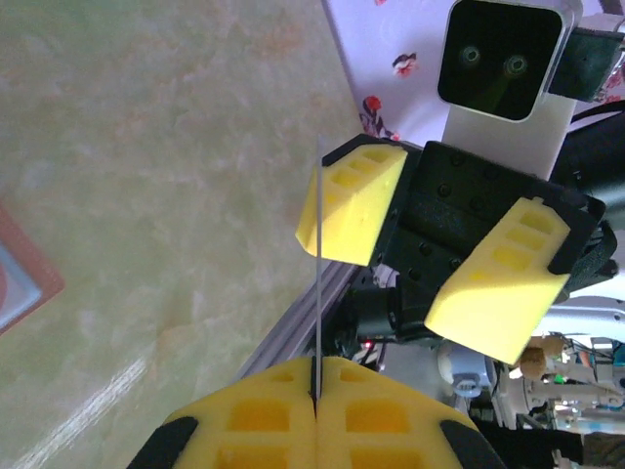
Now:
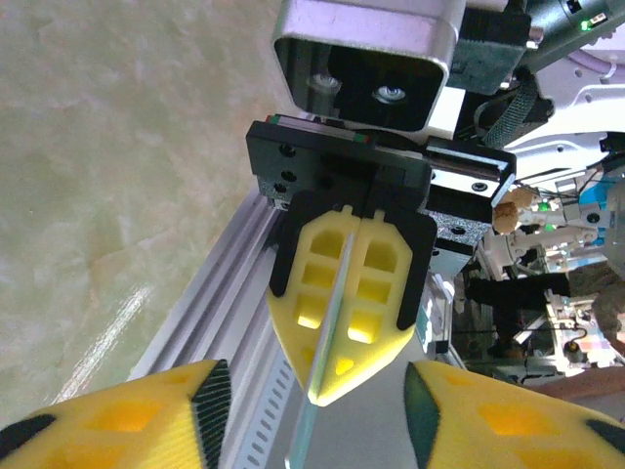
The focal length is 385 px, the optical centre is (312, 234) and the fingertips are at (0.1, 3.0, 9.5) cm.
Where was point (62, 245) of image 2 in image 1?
[141, 309]
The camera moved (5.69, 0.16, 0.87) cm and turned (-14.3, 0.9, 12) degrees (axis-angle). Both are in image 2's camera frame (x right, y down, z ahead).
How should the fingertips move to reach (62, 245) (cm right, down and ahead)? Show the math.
Match in image 1: (141, 309)
Lens distortion: small
Corrected for the turn = (141, 309) rotated by (14.3, -0.9, -12) degrees = (148, 247)
Disparity in x = 148 - 62 = 86 px
Pixels from centre = 148 - 312 = -164 px
Depth = (focal length * move right - pixels from centre * move ahead) / disparity = (385 * 5.69 - (-164) * 0.87) / 86 = (2190.65 - (-142.68)) / 86 = 2333.33 / 86 = 27.1 cm
Right of the camera ≈ -17.9 cm
Down from the camera ≈ 0.8 cm
Offset = (right, down, depth) - fingertips = (-17.9, 0.8, 27.1) - (0.1, 3.0, 9.5) = (-18.0, -2.2, 17.6) cm
Would closing now pinch that exact spot? no
